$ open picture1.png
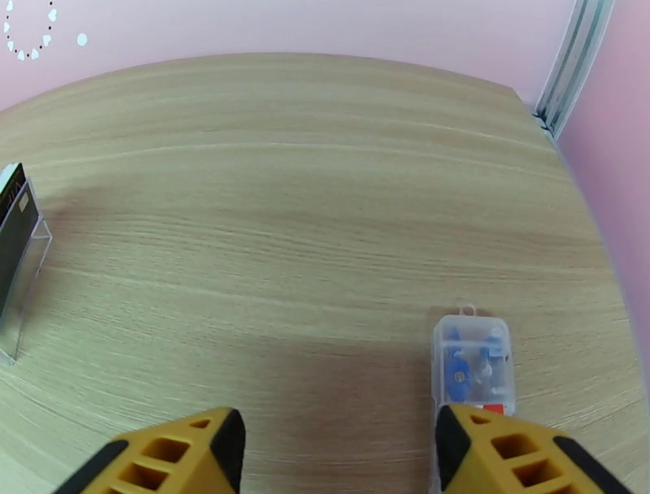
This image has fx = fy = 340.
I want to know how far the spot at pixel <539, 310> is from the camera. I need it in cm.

18.2

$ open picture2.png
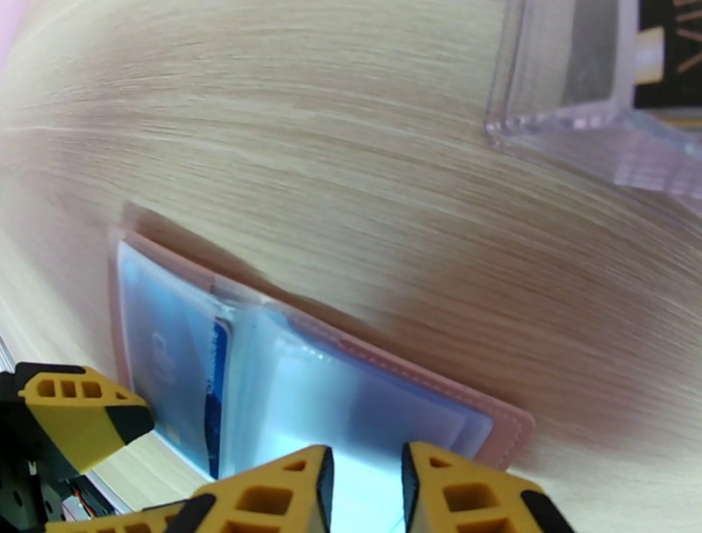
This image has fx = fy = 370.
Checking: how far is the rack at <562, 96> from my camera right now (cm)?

6.9

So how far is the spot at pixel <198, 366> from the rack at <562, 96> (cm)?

13.3

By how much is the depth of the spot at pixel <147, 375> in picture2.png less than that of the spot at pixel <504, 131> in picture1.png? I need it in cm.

16.4

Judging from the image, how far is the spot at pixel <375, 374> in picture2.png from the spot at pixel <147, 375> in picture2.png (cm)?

10.1

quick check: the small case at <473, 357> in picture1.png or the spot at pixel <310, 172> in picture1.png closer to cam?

small case at <473, 357> in picture1.png

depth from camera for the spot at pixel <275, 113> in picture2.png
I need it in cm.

9.4

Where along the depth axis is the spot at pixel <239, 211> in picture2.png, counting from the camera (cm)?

10.4

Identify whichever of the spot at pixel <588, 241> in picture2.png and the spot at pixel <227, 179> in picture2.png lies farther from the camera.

spot at pixel <227, 179> in picture2.png

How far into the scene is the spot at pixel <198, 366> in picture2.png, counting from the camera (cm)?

11.3

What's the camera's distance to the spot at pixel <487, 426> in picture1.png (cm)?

7.2

